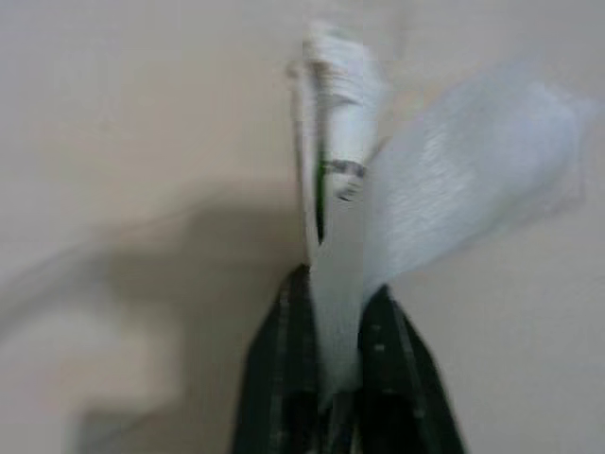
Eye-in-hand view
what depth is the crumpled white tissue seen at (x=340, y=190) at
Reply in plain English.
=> From the lens, the crumpled white tissue seen at (x=340, y=190) is about 8.7 cm away.
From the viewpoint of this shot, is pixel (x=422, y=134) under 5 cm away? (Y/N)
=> N
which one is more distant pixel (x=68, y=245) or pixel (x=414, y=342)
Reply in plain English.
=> Of pixel (x=68, y=245) and pixel (x=414, y=342), the more remote from the camera is pixel (x=68, y=245).
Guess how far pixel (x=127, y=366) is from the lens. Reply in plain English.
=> From the viewpoint of this photo, pixel (x=127, y=366) is 9.3 cm away.
